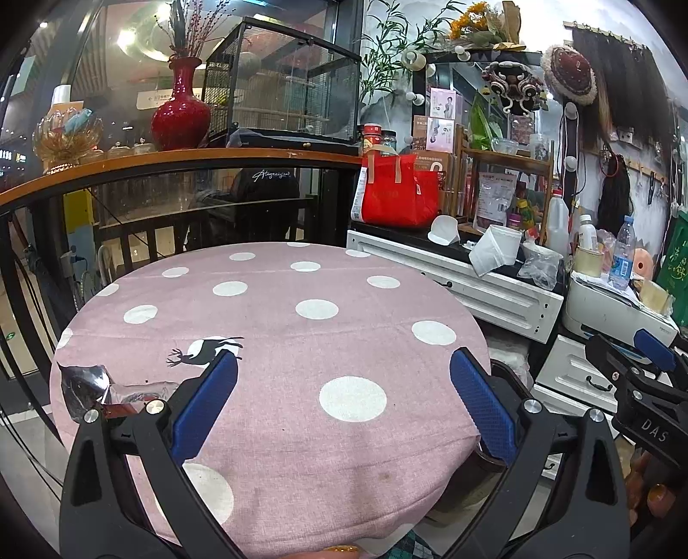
| pixel 329,97 observed depth | 106.9 cm |
| pixel 477,213 observed depth | 85.4 cm |
| pixel 544,400 observed depth | 57.0 cm |
| pixel 195,339 observed depth | 31.7 cm |
